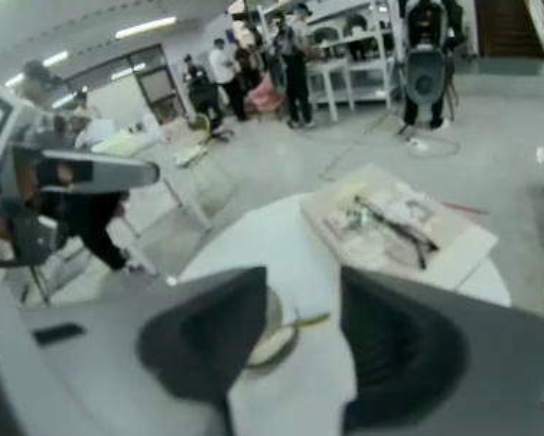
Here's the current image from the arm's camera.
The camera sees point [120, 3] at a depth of 2.13 m.
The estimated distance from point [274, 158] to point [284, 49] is 1.28 m.
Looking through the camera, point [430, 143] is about 1.47 m away.
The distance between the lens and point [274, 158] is 2.30 m.
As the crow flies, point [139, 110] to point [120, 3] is 2.97 m.
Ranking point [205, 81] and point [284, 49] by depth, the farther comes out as point [205, 81].
